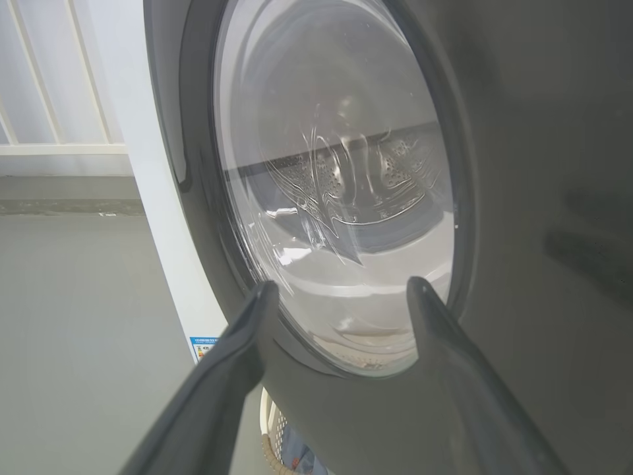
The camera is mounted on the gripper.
> Would you say the spot at <92, 282> or the spot at <30, 185> is farther from the camera?
(1) the spot at <30, 185>
(2) the spot at <92, 282>
1
> Distance from camera to the spot at <144, 255>: does it exceed 1800 mm?
(1) Yes
(2) No
2
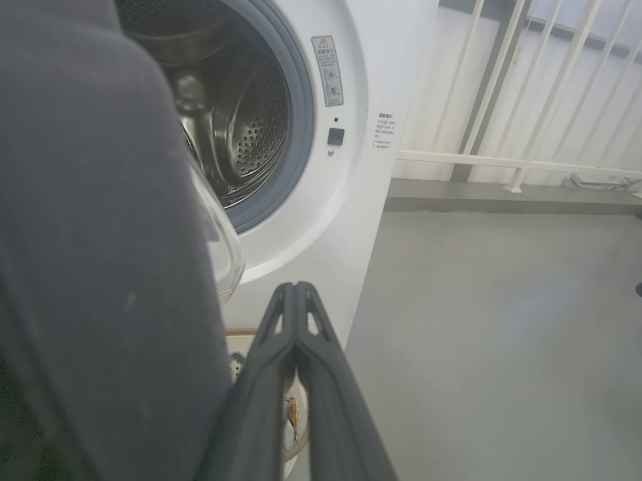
> Would you say the spot at <285, 274> or the spot at <297, 105> is farther from the camera?
(1) the spot at <285, 274>
(2) the spot at <297, 105>
1
> Distance from camera to the spot at <275, 238>: does it exceed 300 mm?
(1) Yes
(2) No
1
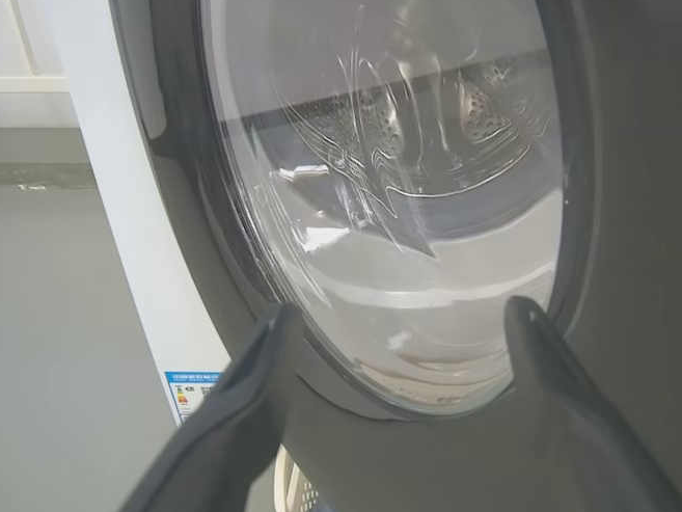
> Would you say the spot at <39, 198> or the spot at <19, 495> is farther from the camera?
(1) the spot at <39, 198>
(2) the spot at <19, 495>
1
> Distance from camera to the spot at <118, 403>: does it exceed 300 mm?
(1) Yes
(2) No
1
